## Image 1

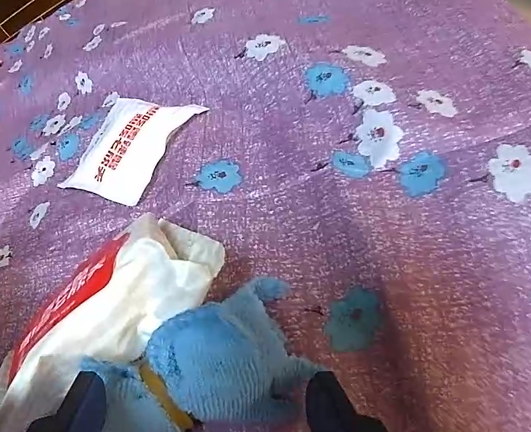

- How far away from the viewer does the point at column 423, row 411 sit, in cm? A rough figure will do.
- The point at column 423, row 411 sits about 11 centimeters away.
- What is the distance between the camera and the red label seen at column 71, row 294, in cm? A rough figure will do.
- Somewhere near 13 centimeters.
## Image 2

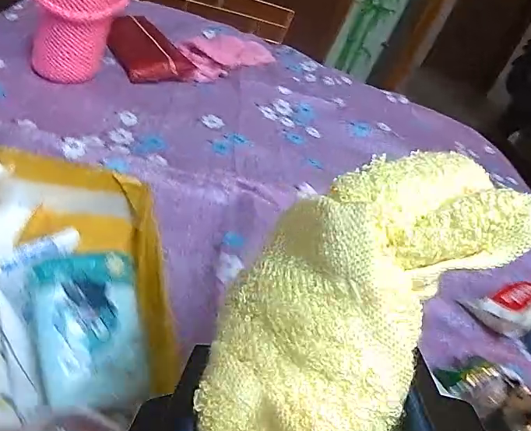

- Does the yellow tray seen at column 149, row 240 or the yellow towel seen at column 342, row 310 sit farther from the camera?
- I'd go with the yellow tray.
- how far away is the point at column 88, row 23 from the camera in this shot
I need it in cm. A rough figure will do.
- I'd say 42 centimeters.
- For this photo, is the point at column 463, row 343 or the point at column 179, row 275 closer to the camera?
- The point at column 179, row 275 is closer to the camera.
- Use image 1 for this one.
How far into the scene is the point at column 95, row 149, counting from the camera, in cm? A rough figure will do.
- Close to 24 centimeters.
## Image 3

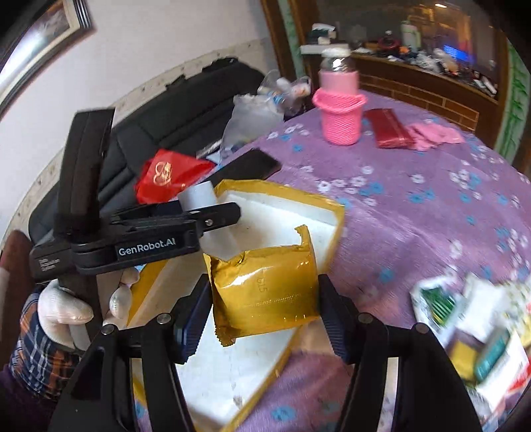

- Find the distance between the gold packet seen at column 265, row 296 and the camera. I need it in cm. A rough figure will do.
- It's 10 centimeters away.
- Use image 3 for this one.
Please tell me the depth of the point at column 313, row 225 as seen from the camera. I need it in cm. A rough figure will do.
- Its depth is about 25 centimeters.
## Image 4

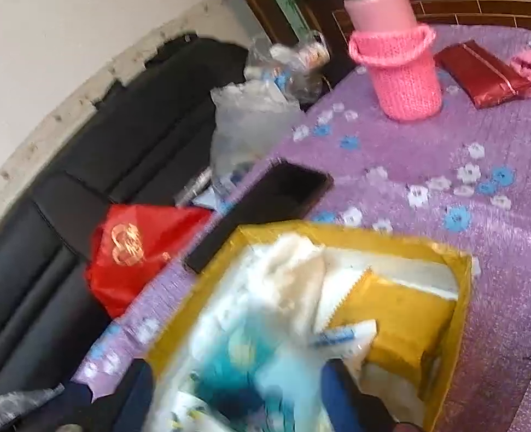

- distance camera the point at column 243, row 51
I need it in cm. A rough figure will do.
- About 131 centimeters.
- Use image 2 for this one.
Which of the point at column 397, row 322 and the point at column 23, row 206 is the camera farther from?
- The farther one is the point at column 23, row 206.
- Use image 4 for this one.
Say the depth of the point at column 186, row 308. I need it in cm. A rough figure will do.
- 24 centimeters from the camera.
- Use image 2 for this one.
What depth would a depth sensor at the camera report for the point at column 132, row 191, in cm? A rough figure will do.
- Close to 31 centimeters.
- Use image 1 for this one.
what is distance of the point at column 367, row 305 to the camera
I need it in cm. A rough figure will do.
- I'd say 14 centimeters.
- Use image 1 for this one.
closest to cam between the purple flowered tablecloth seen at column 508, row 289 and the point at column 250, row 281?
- That would be the purple flowered tablecloth seen at column 508, row 289.
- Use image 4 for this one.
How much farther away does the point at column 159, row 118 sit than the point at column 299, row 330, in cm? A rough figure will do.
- 91 centimeters behind.
